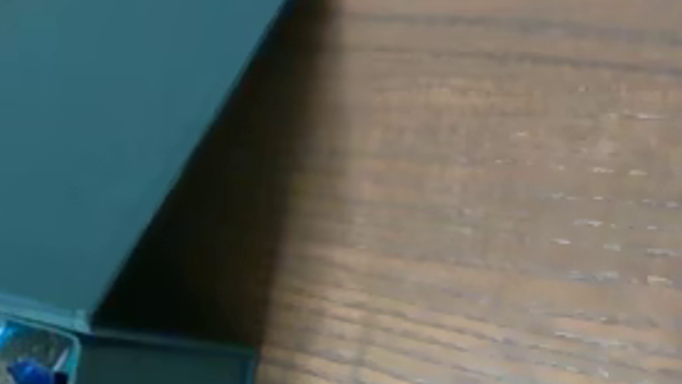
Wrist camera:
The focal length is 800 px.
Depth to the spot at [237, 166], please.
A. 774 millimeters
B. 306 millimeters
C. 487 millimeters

B.

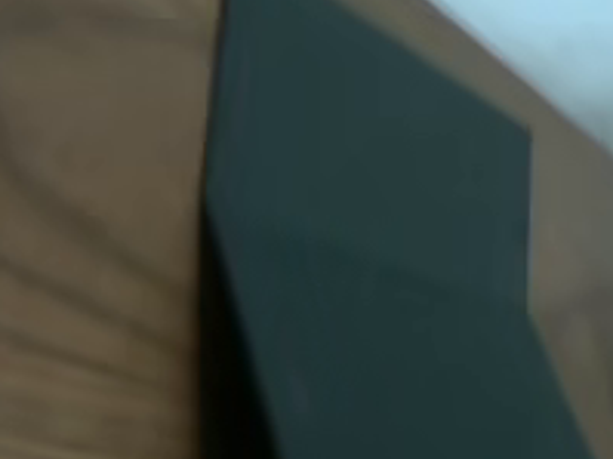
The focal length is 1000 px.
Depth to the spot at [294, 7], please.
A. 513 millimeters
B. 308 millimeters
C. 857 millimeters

B.

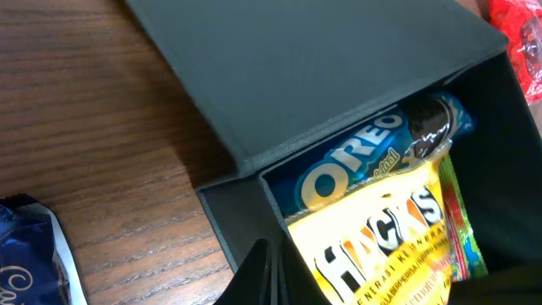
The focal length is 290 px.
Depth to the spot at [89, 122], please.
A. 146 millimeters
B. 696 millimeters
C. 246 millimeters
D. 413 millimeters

A.

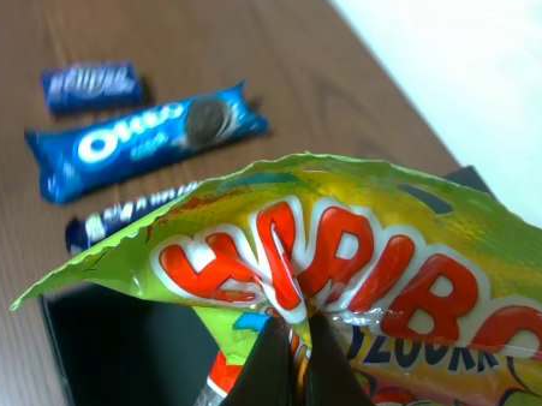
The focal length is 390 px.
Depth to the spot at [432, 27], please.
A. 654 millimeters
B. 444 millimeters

B.

